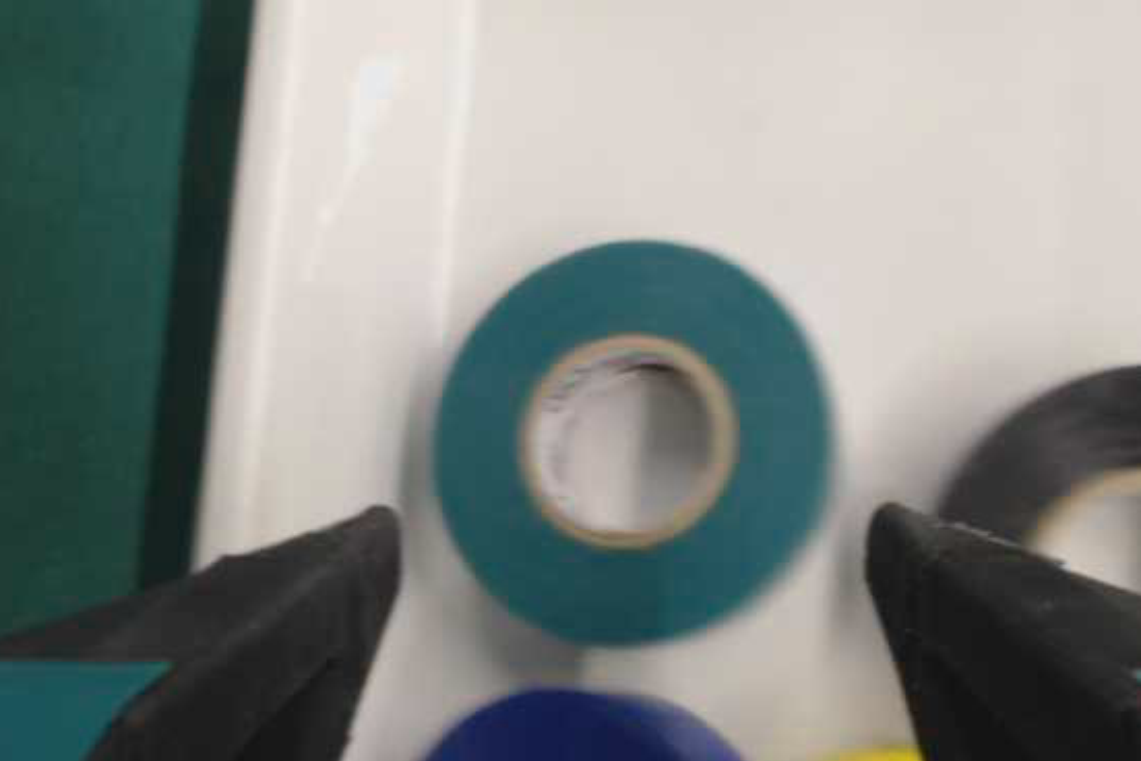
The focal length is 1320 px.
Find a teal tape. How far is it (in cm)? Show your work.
Pixel: (592, 594)
Endpoints: (451, 532), (808, 354)
Span in the image = √((808 − 451)² + (532 − 354)²) = 399 px
Real span ≈ 6.8 cm
Distance = focal length × real span ÷ span in the image = 1320 × 6.8 ÷ 399 = 22.5 cm
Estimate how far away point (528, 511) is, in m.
0.226
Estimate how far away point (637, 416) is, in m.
0.243
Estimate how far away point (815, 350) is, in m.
0.219
